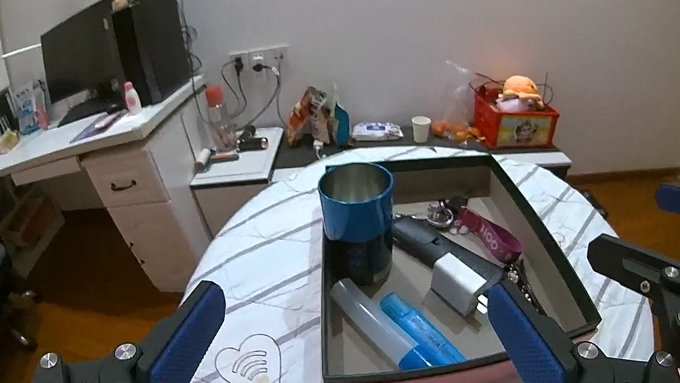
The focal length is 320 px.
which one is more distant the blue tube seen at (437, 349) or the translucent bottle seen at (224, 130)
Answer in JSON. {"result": "translucent bottle"}
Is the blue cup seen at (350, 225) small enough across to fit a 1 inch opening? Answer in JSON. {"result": false}
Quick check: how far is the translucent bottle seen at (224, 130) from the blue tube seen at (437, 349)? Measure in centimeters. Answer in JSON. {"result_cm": 112.1}
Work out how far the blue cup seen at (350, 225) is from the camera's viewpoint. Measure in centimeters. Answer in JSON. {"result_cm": 26.4}
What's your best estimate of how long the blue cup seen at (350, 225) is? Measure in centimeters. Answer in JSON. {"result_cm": 11.0}
